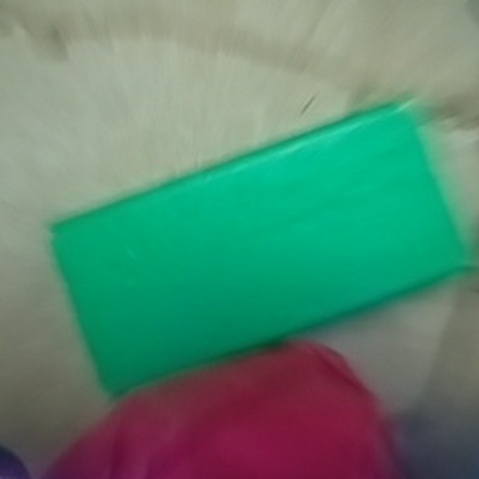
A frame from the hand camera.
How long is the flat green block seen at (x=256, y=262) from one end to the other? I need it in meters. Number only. 0.062
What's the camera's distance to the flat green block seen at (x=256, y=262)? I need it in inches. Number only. 3.9
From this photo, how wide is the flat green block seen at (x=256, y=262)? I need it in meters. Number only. 0.029
